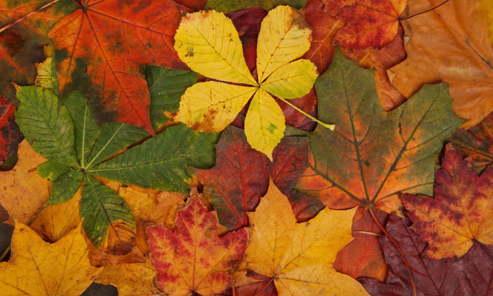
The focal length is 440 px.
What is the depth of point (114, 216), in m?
0.328
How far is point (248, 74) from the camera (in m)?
0.322
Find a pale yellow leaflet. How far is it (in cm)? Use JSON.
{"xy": [212, 47], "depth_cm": 31.2}
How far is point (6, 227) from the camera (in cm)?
33.4
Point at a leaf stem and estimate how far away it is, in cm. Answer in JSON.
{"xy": [309, 116], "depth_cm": 32.6}
